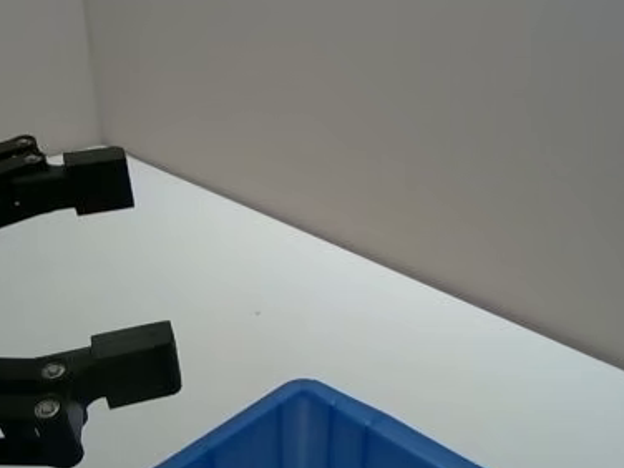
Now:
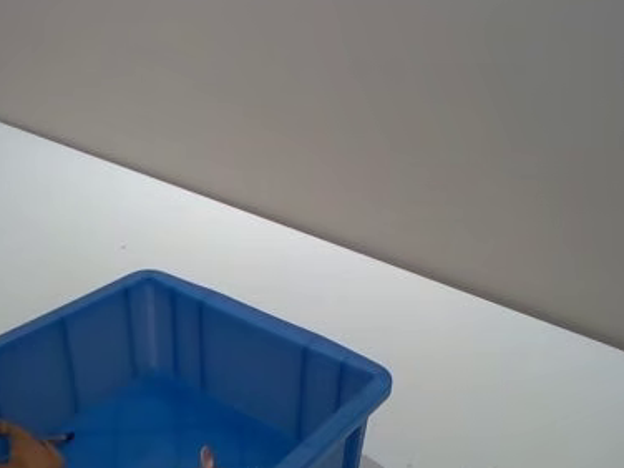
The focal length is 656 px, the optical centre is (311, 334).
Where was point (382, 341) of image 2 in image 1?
[564, 451]
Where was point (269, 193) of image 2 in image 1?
[417, 251]
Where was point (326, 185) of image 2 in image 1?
[486, 247]
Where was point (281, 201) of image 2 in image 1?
[430, 261]
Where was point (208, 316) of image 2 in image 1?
[375, 443]
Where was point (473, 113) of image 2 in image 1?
out of view
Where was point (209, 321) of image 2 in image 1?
[377, 450]
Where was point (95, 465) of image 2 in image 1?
out of view
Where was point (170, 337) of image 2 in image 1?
[325, 456]
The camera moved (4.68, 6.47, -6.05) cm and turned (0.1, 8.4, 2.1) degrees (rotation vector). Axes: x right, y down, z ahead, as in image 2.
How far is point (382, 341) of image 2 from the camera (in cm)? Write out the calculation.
In image 1: (564, 451)
Lens distortion: small
Corrected for the turn = (564, 451) rotated by (-0.1, -8.4, -2.1) degrees = (463, 440)
Disparity in y = 440 - 341 = 99 px
Pixels from centre = 440 - 334 = 106 px
Depth = (focal length * move down - pixels from centre * move ahead) / disparity = (656 * 6.47 - 106 * (-6.05)) / 99 = (4244.32 - (-641.3)) / 99 = 4885.62 / 99 = 49.3 cm
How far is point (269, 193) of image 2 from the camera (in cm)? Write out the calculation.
In image 1: (417, 251)
Lens distortion: small
Corrected for the turn = (417, 251) rotated by (-0.1, -8.4, -2.1) degrees = (317, 251)
Disparity in y = 251 - 193 = 58 px
Pixels from centre = 251 - 334 = -83 px
Depth = (focal length * move down - pixels from centre * move ahead) / disparity = (656 * 6.47 - (-83) * (-6.05)) / 58 = (4244.32 - 502.15) / 58 = 3742.17 / 58 = 64.5 cm
